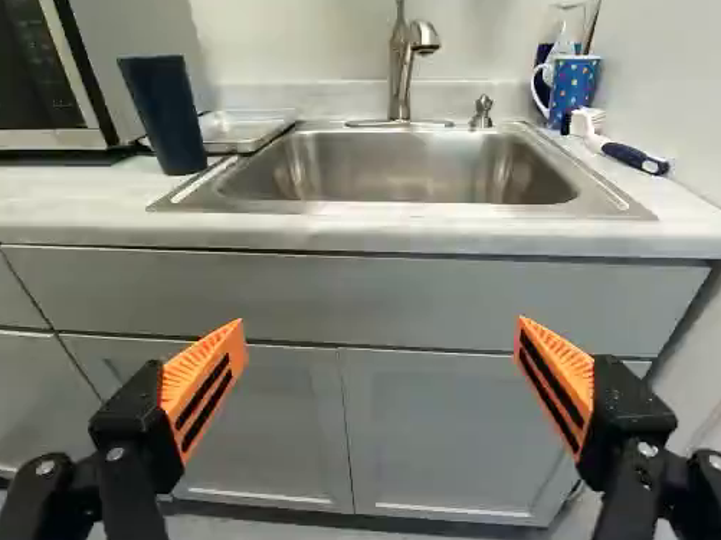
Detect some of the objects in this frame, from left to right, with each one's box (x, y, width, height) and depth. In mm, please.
gray cabinet: [3, 245, 705, 112], 426 mm
gray cabinet: [62, 336, 291, 177], 624 mm
dark blue cup: [118, 55, 89, 121], 494 mm
stainless steel sink: [153, 124, 497, 93], 835 mm
clear plastic tray: [200, 108, 96, 46], 788 mm
gray cabinet: [340, 348, 234, 178], 599 mm
blue polka dot mug: [531, 55, 71, 75], 694 mm

